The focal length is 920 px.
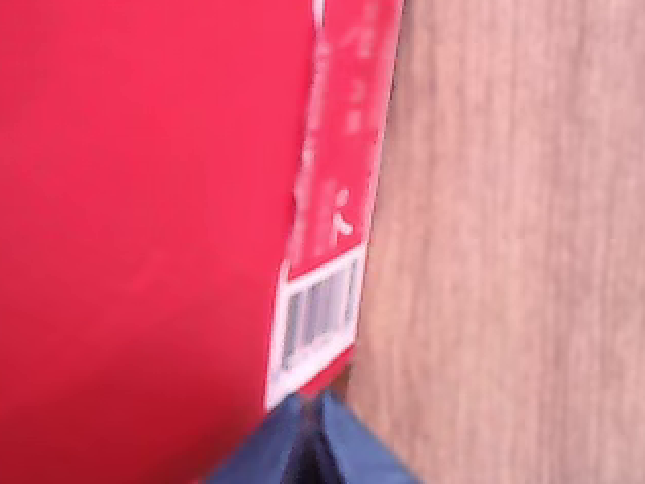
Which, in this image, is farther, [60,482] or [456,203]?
[456,203]

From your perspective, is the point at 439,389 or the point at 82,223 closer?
the point at 82,223

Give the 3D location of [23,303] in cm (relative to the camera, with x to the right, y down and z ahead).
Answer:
(-2.4, 0.5, 7.4)

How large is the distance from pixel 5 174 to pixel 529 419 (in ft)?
0.404

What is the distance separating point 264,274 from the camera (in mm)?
120

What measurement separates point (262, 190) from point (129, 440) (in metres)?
0.036

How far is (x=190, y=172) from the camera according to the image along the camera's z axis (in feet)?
0.315

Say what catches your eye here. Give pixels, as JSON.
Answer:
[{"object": "red shoebox", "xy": [98, 125]}]

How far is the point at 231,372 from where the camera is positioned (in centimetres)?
11.5

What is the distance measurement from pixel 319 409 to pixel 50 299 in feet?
0.185

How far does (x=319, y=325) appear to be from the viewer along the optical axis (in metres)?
0.147

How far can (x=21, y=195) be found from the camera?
0.233 ft

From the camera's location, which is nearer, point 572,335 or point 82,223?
point 82,223

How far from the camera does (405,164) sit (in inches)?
6.79

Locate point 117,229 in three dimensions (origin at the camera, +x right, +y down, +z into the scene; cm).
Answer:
(-1.9, -0.1, 8.4)

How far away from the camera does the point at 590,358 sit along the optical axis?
164mm

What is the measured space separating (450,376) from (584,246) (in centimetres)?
3.5

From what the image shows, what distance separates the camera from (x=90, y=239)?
0.265ft
